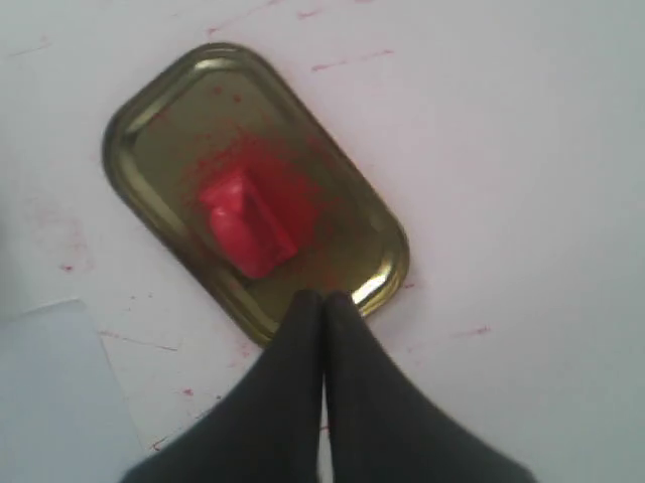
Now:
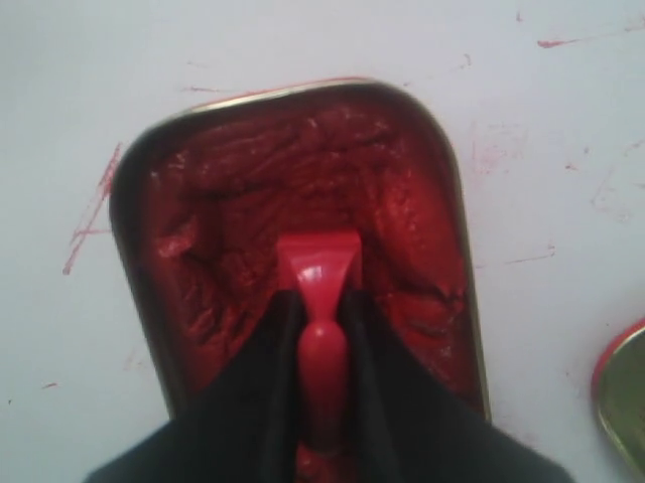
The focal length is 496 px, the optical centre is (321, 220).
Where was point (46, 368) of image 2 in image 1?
out of view
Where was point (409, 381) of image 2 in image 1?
on the gripper
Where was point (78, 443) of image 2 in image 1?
out of view
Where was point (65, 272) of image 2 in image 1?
out of view
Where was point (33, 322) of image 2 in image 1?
out of view
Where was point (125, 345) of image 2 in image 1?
out of view
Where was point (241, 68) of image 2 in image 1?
out of view
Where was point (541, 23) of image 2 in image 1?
out of view
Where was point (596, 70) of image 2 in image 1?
out of view
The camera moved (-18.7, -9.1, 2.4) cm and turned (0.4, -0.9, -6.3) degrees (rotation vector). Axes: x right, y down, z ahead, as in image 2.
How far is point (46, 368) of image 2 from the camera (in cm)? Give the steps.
Same point in image 1: out of view, so can't triangulate
Depth by eye ~ 19.0 cm
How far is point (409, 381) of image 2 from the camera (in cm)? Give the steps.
Same point in image 1: it moves with the camera, so can't triangulate
Depth by eye ~ 8.0 cm
